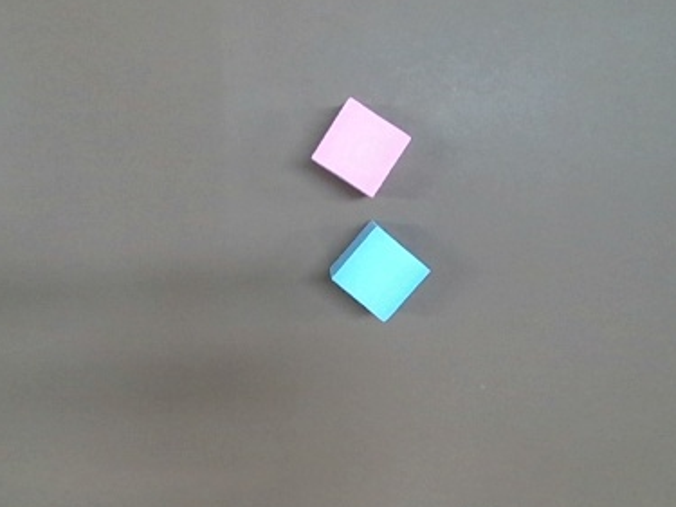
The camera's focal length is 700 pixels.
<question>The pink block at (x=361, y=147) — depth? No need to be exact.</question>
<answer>581 mm.</answer>
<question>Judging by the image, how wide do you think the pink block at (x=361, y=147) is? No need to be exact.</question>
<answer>60 mm.</answer>
